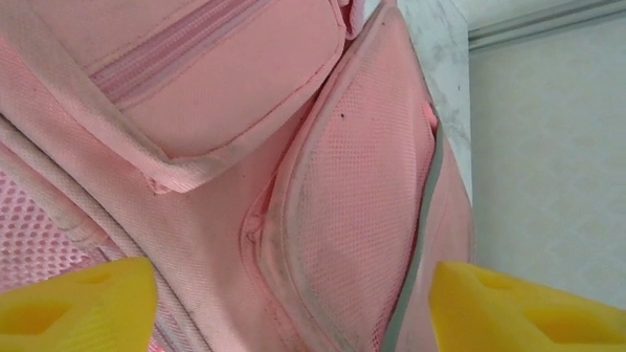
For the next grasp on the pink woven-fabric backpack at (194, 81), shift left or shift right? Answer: For the pink woven-fabric backpack at (194, 81), it's left.
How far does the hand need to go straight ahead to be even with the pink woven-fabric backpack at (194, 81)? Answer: Approx. 51 mm.
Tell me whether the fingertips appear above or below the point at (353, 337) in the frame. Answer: The fingertips appear above the point at (353, 337) in the frame.
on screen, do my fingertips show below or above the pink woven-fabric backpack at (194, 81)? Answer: The fingertips appear below the pink woven-fabric backpack at (194, 81) in the image.
